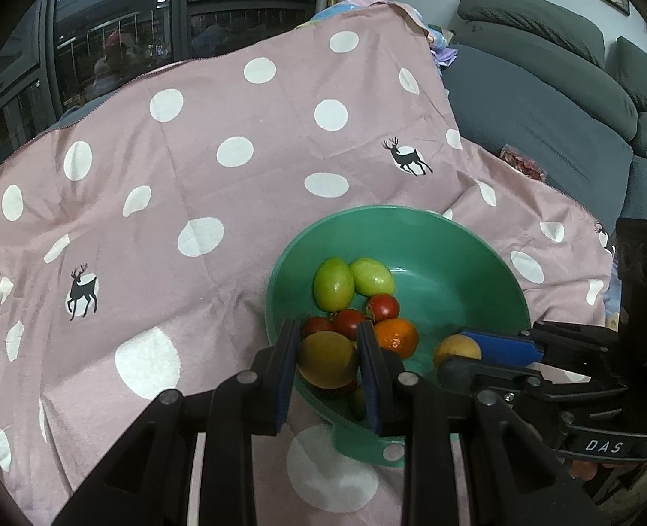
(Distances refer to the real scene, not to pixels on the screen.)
The spot at (373, 175) lies at a distance from the spot at (297, 277) of about 0.286 meters.
The spot at (373, 74) lies at a distance from the spot at (287, 463) of about 0.632 meters.
The spot at (381, 181) lies at a distance from the spot at (322, 478) of about 0.419 meters.
The camera is separated from the spot at (503, 97) by 0.473 meters.
